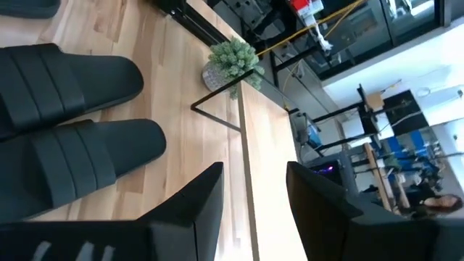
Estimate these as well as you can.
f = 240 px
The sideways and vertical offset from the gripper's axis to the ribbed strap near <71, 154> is 20.3 cm to the left and 6.6 cm down.
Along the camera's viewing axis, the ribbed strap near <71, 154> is 27.3 cm out.
